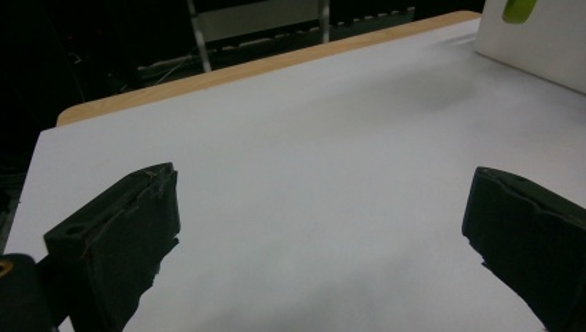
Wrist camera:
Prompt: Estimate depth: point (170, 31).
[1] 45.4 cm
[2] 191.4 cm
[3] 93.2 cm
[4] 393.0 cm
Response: [2] 191.4 cm

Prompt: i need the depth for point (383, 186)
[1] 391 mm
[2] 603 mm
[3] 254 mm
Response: [3] 254 mm

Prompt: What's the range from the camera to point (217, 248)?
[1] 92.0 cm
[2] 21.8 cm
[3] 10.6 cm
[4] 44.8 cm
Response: [2] 21.8 cm

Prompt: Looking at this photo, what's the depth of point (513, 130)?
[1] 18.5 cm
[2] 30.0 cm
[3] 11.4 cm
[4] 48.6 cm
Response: [2] 30.0 cm

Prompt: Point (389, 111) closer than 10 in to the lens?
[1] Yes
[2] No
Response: [2] No

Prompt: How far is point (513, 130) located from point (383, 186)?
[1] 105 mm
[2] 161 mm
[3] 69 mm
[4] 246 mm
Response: [2] 161 mm

